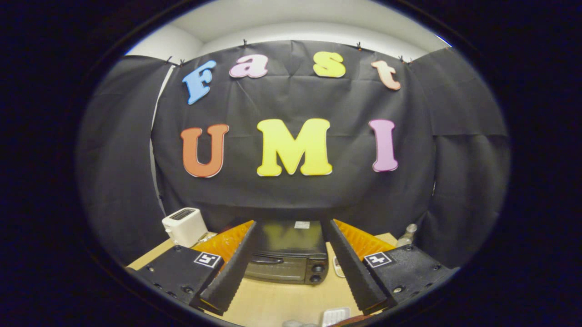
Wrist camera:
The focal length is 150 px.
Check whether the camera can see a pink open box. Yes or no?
No.
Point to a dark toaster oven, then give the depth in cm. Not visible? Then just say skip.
column 287, row 256, 28.7 centimeters
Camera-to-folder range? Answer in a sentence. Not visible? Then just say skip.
skip
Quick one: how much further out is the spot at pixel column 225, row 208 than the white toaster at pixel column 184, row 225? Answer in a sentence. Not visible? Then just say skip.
Behind the white toaster at pixel column 184, row 225, at a greater camera distance, sits the spot at pixel column 225, row 208, by 23.3 centimeters.
